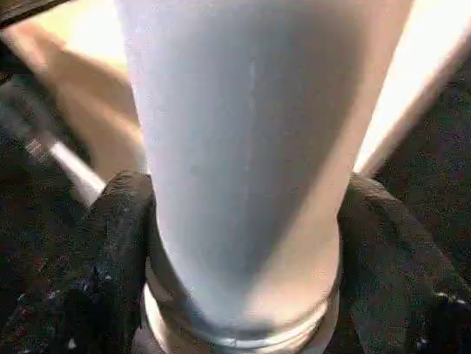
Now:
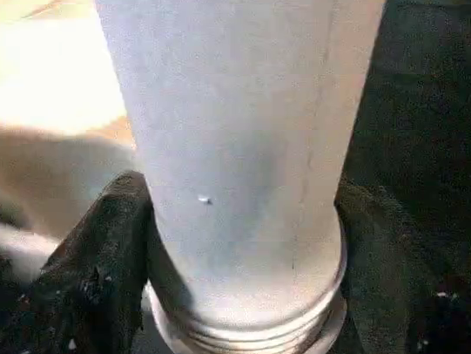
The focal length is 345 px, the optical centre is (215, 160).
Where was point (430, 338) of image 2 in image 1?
on the gripper
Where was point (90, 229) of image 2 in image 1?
on the gripper
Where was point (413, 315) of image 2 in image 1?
on the gripper
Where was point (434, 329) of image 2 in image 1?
on the gripper
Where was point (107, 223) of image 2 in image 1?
on the gripper
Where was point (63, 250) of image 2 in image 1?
on the gripper
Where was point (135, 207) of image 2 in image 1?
on the gripper
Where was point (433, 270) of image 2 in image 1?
on the gripper
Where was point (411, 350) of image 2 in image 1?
on the gripper
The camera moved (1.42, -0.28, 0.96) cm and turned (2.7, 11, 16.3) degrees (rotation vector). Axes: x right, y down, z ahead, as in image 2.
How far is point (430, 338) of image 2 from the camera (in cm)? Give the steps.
Same point in image 1: it moves with the camera, so can't triangulate
Depth by eye ≈ 6.2 cm
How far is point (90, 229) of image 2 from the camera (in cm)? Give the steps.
Same point in image 1: it moves with the camera, so can't triangulate
Depth by eye ≈ 7.4 cm
